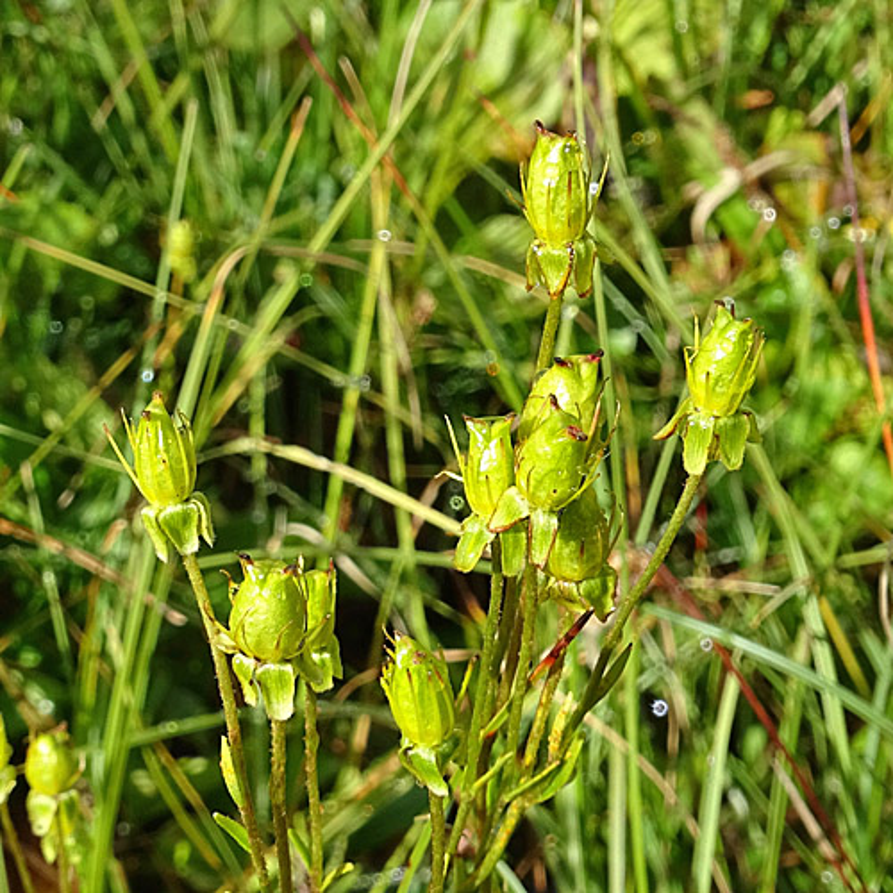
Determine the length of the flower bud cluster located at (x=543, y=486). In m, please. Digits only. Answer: 0.018
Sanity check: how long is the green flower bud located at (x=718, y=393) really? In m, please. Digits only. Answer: 0.014
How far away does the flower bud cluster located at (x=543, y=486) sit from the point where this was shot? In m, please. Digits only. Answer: 0.143
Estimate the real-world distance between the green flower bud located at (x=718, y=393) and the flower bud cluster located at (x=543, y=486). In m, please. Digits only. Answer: 0.018
